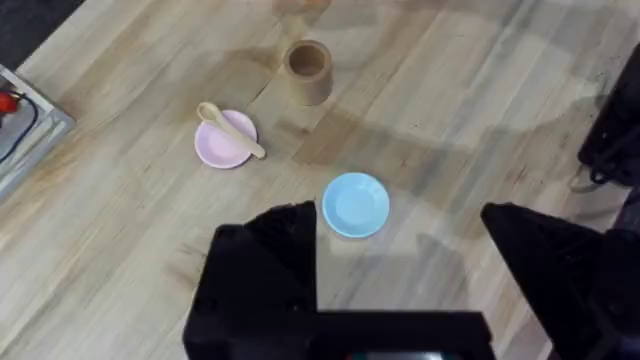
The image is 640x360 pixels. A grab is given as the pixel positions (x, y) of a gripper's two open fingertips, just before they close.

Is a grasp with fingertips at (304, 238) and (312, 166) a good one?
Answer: No

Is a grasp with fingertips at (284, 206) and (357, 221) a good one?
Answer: No

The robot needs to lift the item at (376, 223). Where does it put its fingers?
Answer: [[319, 196], [391, 216]]

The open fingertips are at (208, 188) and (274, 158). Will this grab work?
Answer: No

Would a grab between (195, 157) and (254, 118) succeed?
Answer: Yes

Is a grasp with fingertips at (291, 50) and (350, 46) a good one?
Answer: No

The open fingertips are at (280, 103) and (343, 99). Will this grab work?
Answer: No

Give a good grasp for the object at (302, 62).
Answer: [[278, 78], [339, 71]]

